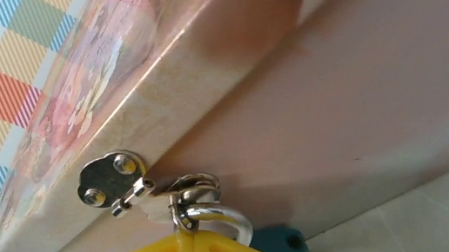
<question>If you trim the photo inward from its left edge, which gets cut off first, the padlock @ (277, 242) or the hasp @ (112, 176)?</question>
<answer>the hasp</answer>
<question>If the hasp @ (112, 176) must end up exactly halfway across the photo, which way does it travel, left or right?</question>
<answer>right</answer>
